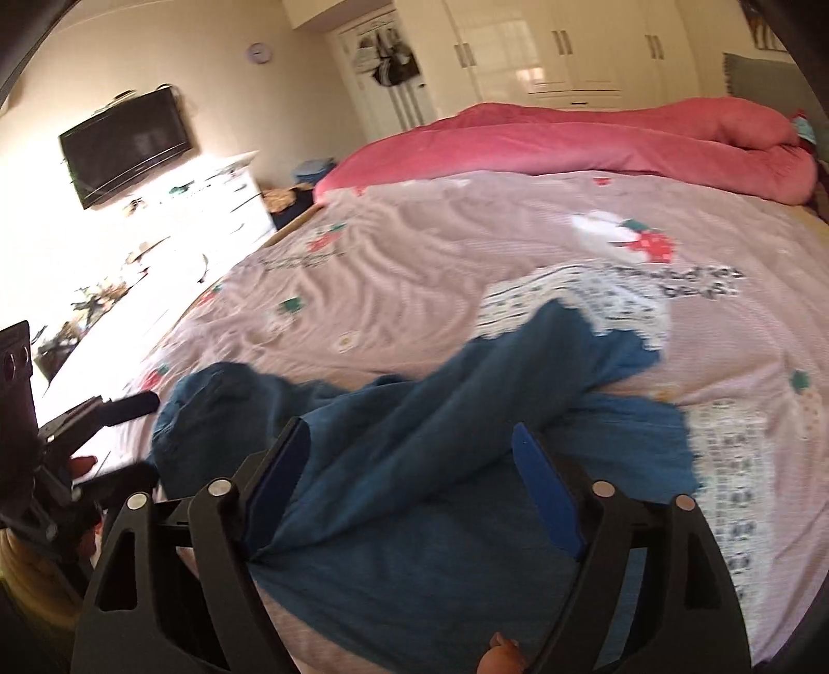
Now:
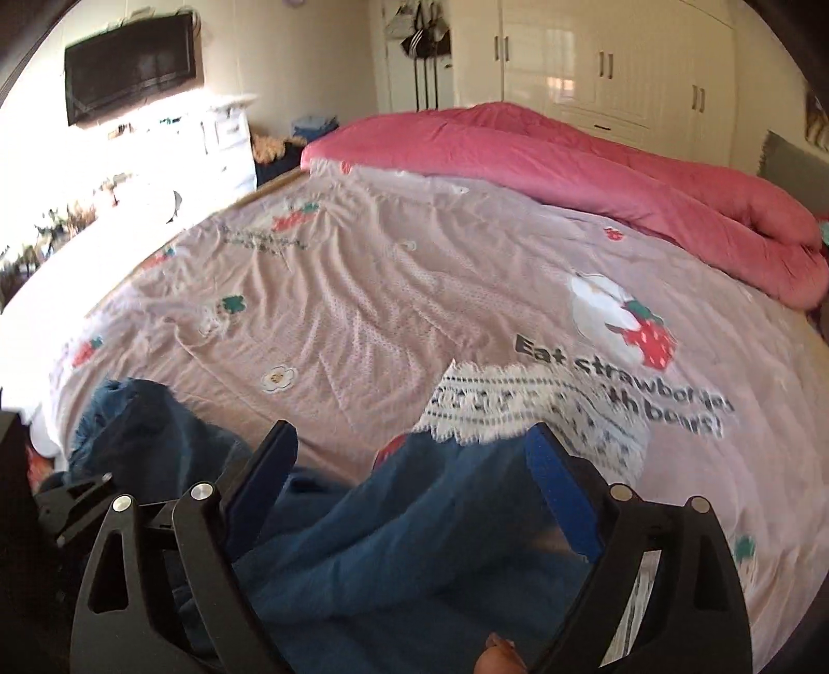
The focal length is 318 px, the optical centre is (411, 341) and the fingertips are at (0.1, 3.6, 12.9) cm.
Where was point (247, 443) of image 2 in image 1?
[332, 385]
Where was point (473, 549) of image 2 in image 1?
[541, 396]
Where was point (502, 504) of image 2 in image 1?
[554, 355]
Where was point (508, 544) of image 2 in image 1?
[570, 390]
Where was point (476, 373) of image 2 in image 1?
[510, 284]
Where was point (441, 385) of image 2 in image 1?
[484, 303]
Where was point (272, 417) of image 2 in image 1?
[350, 365]
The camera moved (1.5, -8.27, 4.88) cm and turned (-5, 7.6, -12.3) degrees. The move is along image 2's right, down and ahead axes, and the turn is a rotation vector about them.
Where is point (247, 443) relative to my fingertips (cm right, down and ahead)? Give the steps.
Match in image 1: (332, 385)
Lens distortion: too large to triangulate
Estimated depth ≈ 20.7 cm
Right of the camera ≈ -12.4 cm
Down from the camera ≈ 7.7 cm
Offset = (right, down, depth) − fingertips = (-12.4, 7.7, 20.7) − (0.1, 3.6, 12.9) = (-12.5, 4.1, 7.8) cm
Between the fingers? no
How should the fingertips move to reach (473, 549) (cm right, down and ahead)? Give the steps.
Match in image 1: (541, 396)
Lens distortion: too large to triangulate
Estimated depth ≈ 14.3 cm
Right of the camera ≈ 3.4 cm
Down from the camera ≈ 11.3 cm
Offset = (right, down, depth) − fingertips = (3.4, 11.3, 14.3) − (0.1, 3.6, 12.9) = (3.3, 7.7, 1.4) cm
Between the fingers? no
